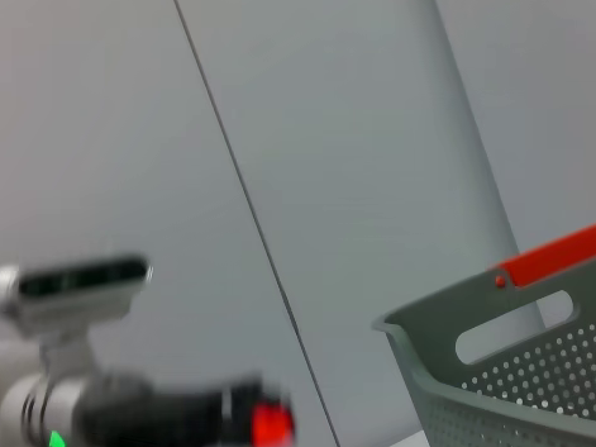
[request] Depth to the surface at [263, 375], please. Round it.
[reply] roughly 84 centimetres
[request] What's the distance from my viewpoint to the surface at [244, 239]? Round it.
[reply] roughly 85 centimetres
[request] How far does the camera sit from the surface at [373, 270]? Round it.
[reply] roughly 89 centimetres
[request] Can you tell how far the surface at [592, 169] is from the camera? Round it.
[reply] roughly 75 centimetres
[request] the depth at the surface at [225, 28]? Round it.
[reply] roughly 85 centimetres
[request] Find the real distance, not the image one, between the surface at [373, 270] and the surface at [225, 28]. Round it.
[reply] roughly 32 centimetres
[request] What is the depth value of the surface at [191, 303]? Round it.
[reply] roughly 83 centimetres
